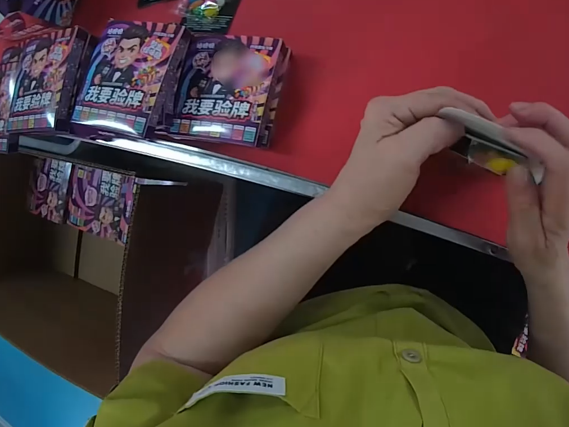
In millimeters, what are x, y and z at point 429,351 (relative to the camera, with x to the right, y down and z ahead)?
(91, 88, 196)

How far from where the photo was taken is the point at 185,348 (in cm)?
25.2

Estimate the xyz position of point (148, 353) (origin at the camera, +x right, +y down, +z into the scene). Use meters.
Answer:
(-0.121, 0.112, 0.263)

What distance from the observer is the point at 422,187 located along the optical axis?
0.346 meters

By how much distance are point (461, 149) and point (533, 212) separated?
6.3cm

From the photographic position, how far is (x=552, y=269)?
0.622 feet

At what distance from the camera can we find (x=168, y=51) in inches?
9.83

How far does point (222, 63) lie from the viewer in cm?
28.0

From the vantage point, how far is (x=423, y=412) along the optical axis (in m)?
0.150

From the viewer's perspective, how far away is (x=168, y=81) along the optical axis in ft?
0.865

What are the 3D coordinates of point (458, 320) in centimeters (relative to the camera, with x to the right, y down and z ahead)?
(17.2, 10.5, 30.1)

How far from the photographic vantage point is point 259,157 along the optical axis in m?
0.325

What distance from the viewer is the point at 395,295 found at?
1.016 ft

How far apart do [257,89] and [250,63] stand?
25 millimetres
